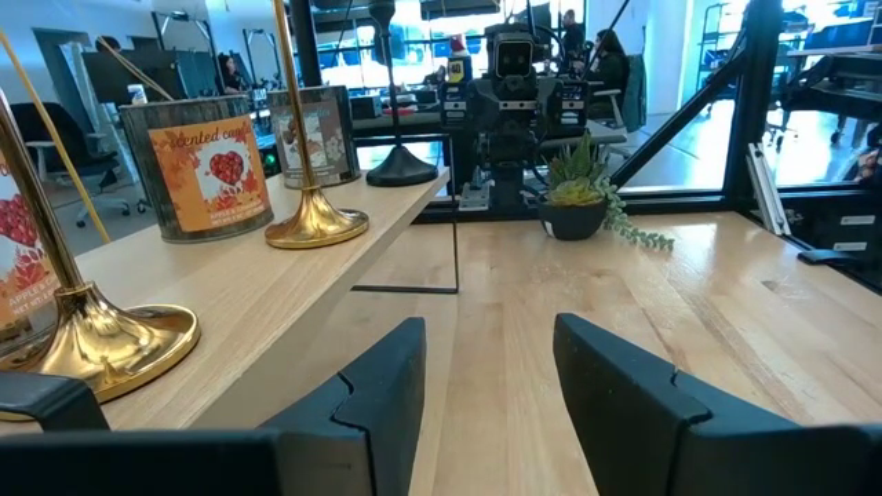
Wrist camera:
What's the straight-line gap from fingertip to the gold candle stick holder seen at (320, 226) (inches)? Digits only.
7.4
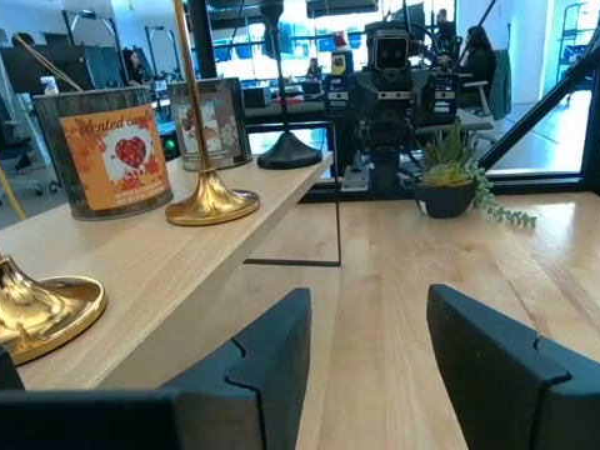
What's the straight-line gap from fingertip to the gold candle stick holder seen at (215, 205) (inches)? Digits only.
7.4
